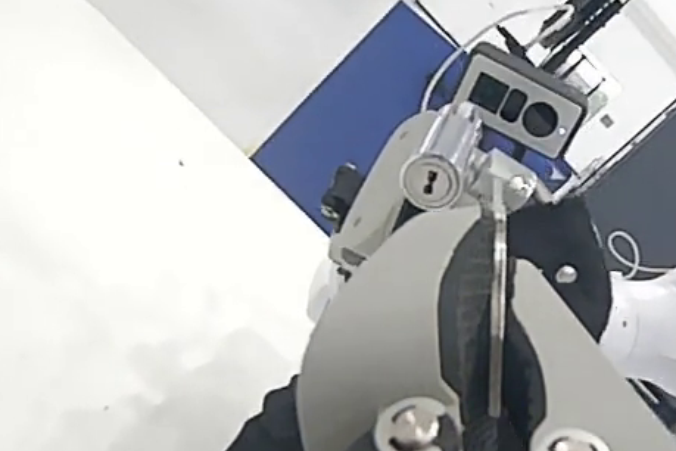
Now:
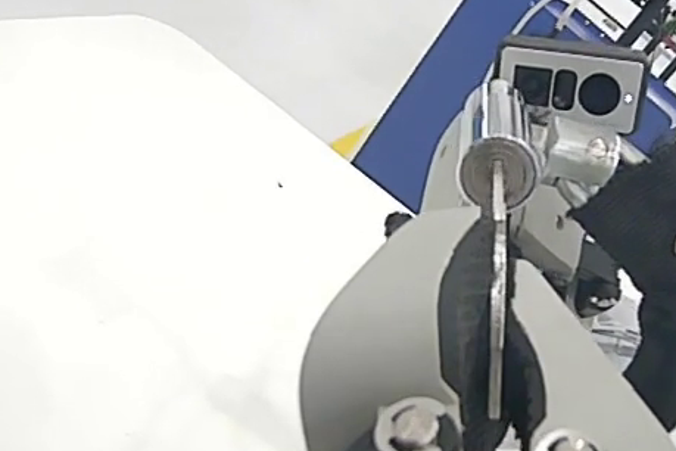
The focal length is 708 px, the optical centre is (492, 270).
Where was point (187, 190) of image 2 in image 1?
[91, 149]
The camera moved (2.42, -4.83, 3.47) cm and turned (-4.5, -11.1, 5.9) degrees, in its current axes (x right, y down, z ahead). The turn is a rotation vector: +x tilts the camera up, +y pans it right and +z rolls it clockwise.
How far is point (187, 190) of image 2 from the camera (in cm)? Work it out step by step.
In image 1: (91, 149)
Lens distortion: too large to triangulate
Depth by eye ≈ 53.4 cm
